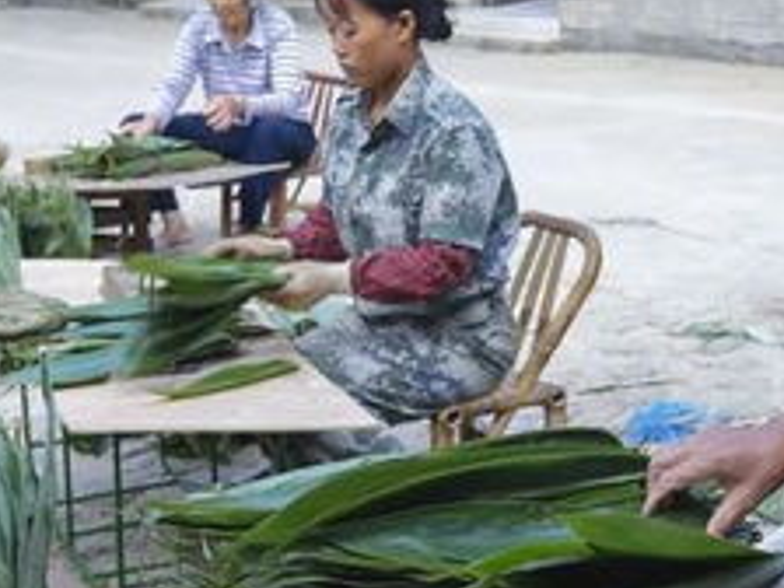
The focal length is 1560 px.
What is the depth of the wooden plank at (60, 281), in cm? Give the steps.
Opposite edges: (21, 282), (103, 281)
Real size ≈ 19.2 cm
Size in pixels = sqrt((103 - 21)^2 + (282 - 281)^2) = 82 px
Distance = focal length * real size / size in pixels = 1560 * 19.2 / 82 = 365.3 cm
